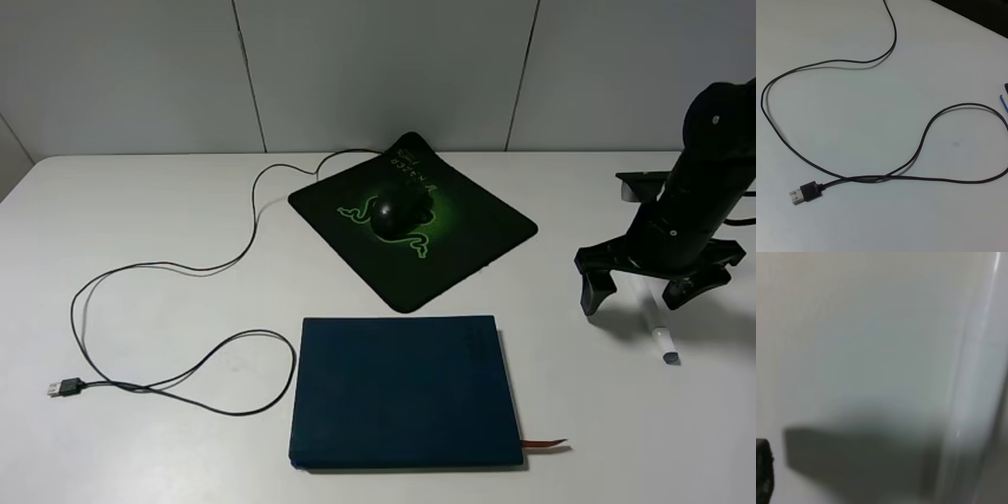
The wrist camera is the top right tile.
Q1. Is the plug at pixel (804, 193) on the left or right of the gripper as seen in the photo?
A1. left

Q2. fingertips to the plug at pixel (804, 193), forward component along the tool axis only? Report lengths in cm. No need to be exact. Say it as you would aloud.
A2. twenty-one centimetres

